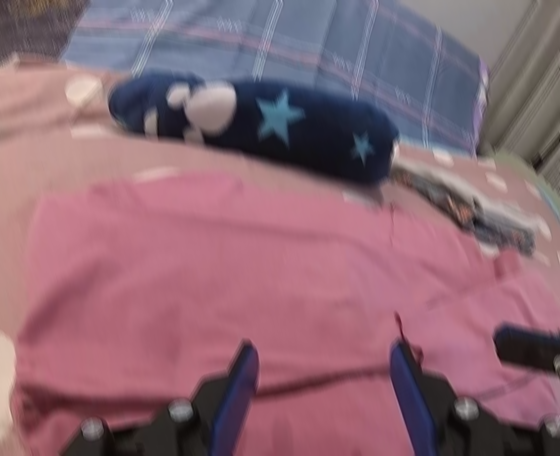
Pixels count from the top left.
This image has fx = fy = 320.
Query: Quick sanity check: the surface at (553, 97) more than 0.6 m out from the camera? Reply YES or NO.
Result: YES
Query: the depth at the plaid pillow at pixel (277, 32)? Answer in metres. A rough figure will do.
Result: 0.77 m
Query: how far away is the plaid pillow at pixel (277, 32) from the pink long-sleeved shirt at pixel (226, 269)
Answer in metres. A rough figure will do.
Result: 0.82 m
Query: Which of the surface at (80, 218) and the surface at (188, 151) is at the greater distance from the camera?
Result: the surface at (188, 151)
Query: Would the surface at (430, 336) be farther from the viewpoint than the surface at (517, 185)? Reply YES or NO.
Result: NO
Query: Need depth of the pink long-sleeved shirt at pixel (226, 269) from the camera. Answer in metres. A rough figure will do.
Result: 0.20 m
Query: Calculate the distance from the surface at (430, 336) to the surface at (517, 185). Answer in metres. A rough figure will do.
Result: 0.83 m
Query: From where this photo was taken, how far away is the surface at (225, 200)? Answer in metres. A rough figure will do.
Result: 0.25 m
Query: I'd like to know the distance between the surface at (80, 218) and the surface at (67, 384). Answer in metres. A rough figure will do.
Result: 0.11 m
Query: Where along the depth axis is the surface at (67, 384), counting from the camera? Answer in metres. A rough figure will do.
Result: 0.11 m
